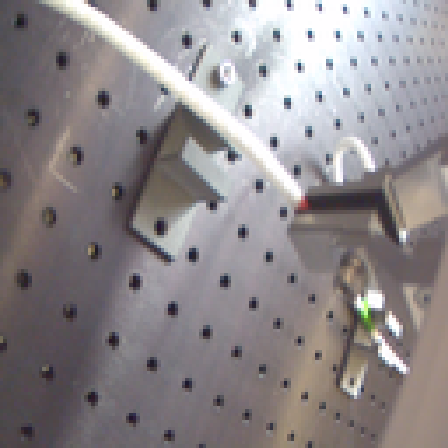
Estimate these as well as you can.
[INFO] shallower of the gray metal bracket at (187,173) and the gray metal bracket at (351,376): the gray metal bracket at (187,173)
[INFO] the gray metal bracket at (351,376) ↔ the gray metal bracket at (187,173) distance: 8.0 inches
